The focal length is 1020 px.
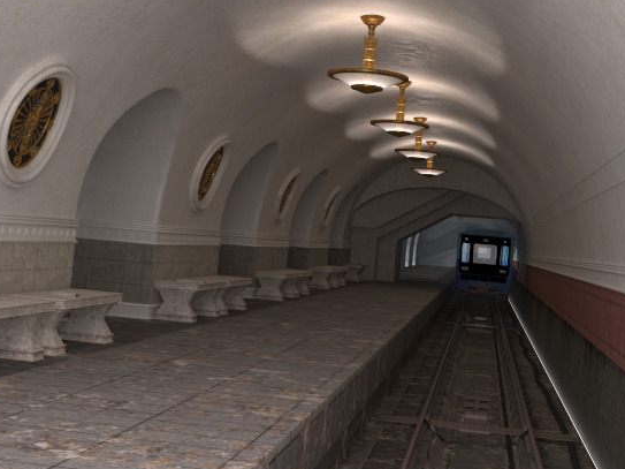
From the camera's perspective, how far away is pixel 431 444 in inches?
474

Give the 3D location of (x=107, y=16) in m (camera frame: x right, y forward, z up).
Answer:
(-1.88, 9.27, 1.99)

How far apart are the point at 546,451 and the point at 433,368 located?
7.34 metres

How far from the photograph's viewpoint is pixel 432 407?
46.3 ft

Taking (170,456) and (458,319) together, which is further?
(458,319)

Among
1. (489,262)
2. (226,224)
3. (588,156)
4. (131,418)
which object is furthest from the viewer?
(489,262)

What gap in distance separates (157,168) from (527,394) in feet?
24.4

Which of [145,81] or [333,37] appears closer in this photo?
[145,81]

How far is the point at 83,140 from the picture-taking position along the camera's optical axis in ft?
34.5

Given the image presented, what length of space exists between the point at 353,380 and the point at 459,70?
21.1 feet

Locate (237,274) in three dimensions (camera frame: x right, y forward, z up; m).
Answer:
(-1.42, 19.51, -0.75)

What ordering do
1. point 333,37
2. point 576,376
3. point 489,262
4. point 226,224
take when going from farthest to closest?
point 489,262
point 226,224
point 576,376
point 333,37

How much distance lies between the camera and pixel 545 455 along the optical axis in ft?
39.1

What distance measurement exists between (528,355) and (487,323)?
11863 mm

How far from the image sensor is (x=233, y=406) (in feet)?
24.4

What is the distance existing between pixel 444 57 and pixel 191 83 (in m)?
3.81

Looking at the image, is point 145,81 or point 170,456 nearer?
point 170,456

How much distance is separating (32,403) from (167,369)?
2.22m

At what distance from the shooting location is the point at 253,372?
9256 millimetres

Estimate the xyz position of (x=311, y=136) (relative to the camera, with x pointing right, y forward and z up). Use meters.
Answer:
(-0.02, 19.80, 1.91)

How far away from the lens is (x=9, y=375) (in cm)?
801

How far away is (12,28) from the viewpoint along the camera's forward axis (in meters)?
8.11

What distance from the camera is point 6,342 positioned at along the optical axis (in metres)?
8.89
